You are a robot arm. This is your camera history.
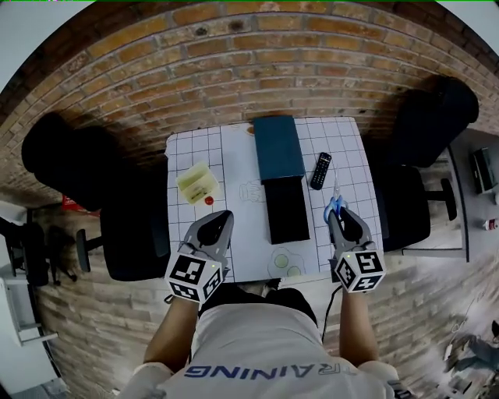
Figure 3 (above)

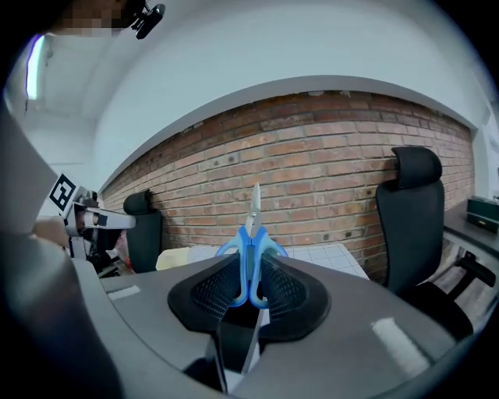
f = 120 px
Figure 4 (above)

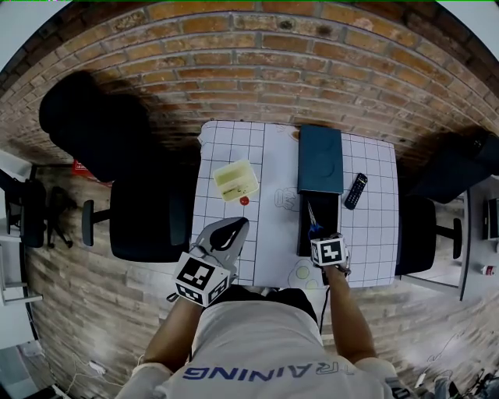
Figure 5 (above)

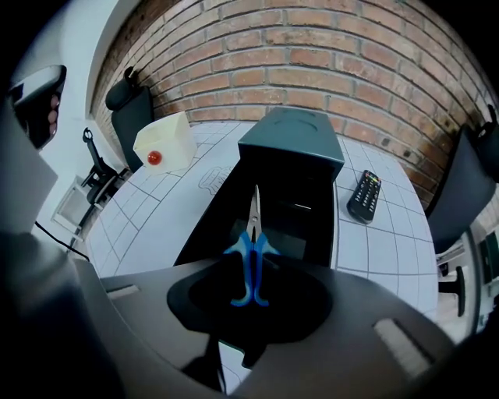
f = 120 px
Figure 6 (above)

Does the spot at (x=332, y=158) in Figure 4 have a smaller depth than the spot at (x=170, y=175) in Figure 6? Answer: no
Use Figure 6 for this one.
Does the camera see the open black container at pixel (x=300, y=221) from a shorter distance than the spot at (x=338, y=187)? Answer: yes
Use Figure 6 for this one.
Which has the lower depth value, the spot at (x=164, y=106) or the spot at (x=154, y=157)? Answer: the spot at (x=154, y=157)
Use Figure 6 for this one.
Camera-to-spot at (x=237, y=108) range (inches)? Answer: 14.2 in
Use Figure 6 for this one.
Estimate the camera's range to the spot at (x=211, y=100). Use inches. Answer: 14.3 in
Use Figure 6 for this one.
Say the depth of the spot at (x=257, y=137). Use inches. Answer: 6.6 in
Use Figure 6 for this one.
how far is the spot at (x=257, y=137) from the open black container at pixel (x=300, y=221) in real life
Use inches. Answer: 5.5 in
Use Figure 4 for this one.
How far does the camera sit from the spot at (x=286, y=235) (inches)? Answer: 20.1 in
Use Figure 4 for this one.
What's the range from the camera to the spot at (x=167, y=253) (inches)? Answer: 15.4 in
